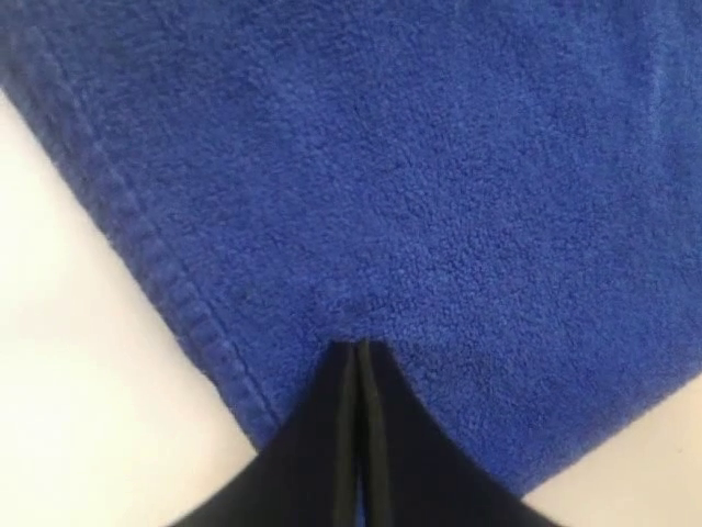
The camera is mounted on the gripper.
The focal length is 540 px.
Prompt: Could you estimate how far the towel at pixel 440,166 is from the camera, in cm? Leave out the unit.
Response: 12.7

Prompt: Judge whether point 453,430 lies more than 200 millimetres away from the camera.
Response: No

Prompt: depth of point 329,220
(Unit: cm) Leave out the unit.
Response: 11.7

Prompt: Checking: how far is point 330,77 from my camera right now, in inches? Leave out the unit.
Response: 4.6

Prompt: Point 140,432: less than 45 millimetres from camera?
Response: No

